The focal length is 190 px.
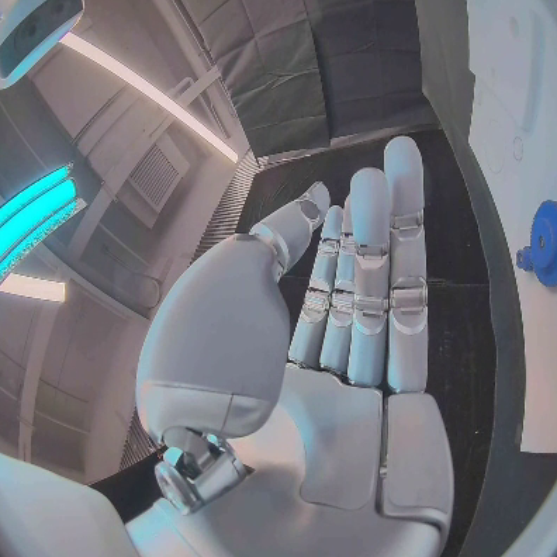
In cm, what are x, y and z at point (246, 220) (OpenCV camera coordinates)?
(-19.2, -28.1, 111.7)

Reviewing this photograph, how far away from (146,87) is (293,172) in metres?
1.160

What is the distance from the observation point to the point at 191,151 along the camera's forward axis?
1.617 metres

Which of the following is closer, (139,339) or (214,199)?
(139,339)

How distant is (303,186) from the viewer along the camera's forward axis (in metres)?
0.994

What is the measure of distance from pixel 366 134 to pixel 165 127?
5.463ft

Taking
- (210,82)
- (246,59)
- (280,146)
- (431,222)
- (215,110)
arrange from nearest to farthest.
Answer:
(431,222), (246,59), (280,146), (210,82), (215,110)

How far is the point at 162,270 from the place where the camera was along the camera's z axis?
1.508 m

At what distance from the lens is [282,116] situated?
0.986 metres

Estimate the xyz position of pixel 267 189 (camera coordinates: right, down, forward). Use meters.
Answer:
(-0.067, -0.446, 1.132)

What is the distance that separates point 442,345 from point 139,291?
1971 millimetres

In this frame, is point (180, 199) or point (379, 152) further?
point (180, 199)

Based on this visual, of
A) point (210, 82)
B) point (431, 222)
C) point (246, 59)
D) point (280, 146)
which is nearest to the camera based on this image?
point (431, 222)

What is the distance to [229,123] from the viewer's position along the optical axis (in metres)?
1.974

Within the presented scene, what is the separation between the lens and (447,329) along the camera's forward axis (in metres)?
0.527

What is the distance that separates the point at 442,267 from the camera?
1.840 ft

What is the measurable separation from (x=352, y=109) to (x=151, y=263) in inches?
69.41

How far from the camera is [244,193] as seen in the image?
1.251 m

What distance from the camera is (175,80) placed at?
5.092 ft

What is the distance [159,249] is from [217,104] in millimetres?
1588

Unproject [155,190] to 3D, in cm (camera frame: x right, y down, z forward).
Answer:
(-110.3, -60.5, 141.4)

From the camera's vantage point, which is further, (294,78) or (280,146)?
(280,146)

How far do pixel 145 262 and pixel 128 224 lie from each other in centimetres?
30.0
